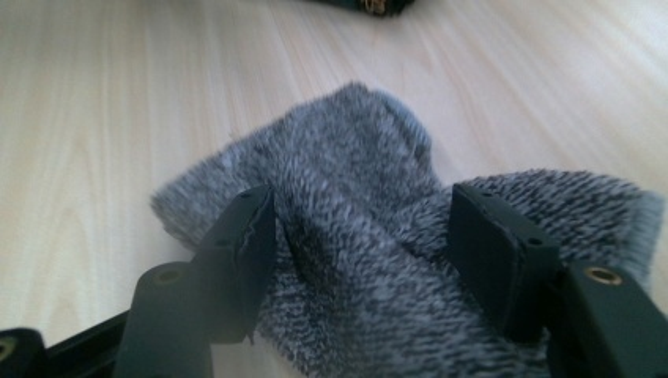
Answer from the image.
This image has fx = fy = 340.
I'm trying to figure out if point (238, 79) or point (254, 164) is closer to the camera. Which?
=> point (254, 164)
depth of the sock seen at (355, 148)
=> 11.6 centimeters
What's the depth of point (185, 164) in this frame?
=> 17.0 centimeters
